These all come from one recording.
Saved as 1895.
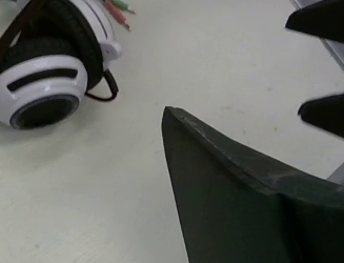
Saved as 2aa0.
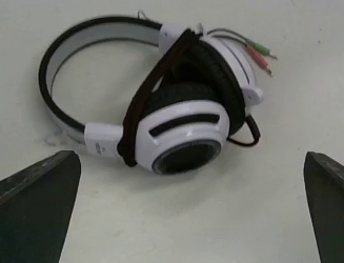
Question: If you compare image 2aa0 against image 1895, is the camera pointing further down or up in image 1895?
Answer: down

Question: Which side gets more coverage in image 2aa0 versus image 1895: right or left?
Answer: left

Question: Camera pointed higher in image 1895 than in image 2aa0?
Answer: no

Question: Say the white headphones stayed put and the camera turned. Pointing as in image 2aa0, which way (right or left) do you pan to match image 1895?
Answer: right

